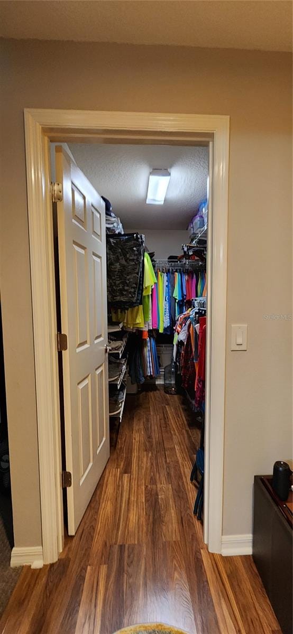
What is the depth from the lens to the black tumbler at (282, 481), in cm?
100.7
